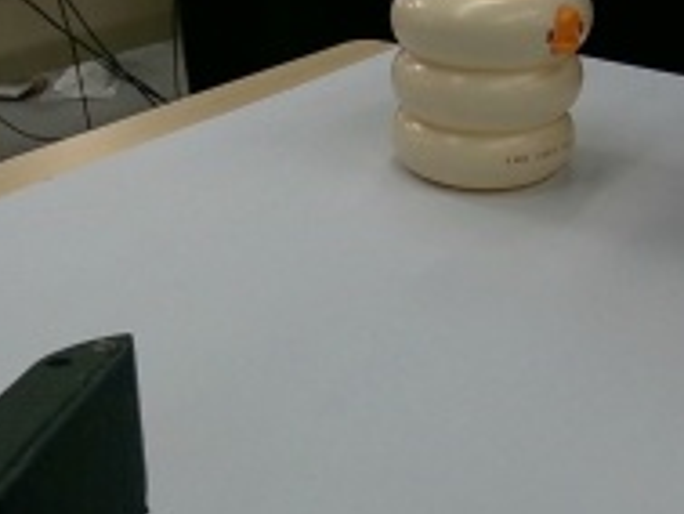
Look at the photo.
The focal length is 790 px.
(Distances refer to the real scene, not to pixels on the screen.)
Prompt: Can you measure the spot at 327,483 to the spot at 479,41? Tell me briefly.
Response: Just about 0.8 ft.

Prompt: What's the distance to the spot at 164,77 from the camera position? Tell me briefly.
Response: Close to 6.8 ft.

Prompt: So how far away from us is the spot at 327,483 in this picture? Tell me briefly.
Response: Depth: 0.8 ft.

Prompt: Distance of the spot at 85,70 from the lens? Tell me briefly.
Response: About 6.3 ft.

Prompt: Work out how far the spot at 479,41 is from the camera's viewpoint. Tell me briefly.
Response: Roughly 1.3 ft from the viewpoint.

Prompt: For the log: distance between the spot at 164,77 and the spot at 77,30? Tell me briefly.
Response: Best guess: 0.9 ft.

